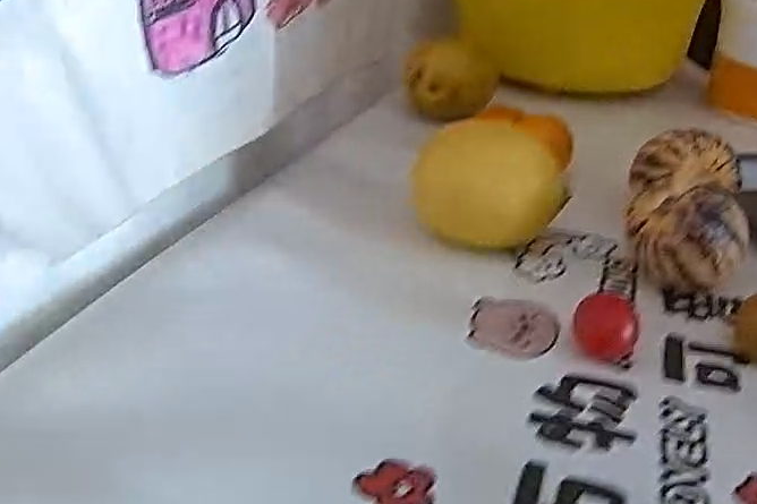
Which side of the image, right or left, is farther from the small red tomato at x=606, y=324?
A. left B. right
A.
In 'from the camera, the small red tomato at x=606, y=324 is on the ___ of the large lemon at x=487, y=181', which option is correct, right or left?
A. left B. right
B.
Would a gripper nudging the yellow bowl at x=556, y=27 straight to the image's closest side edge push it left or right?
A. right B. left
A.
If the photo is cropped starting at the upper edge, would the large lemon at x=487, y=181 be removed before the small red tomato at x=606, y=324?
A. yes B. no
A.
